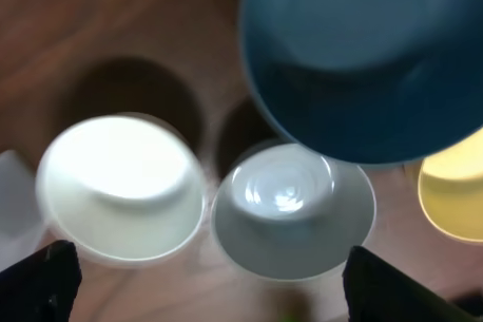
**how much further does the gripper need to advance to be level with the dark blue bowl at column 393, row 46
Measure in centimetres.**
18.1

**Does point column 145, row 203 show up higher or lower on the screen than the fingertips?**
higher

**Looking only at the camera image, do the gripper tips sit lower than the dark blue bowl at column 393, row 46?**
yes

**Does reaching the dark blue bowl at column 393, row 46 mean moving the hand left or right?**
right

